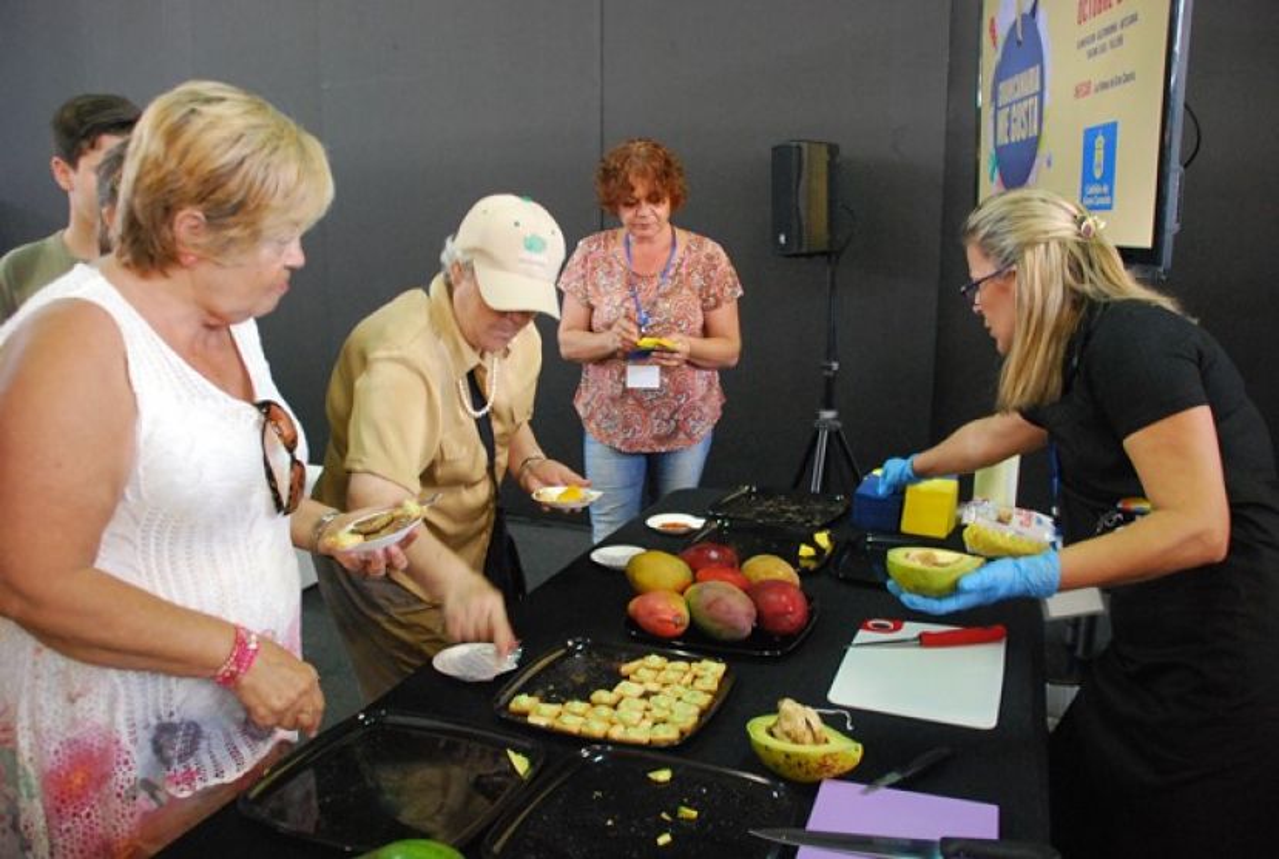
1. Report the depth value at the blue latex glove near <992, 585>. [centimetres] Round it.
191 cm
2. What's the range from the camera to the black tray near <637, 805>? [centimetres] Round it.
155 cm
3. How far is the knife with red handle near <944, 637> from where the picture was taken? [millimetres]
1923 mm
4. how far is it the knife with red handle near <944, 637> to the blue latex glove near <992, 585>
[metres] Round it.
0.10 m
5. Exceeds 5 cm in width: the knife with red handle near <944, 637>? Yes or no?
No
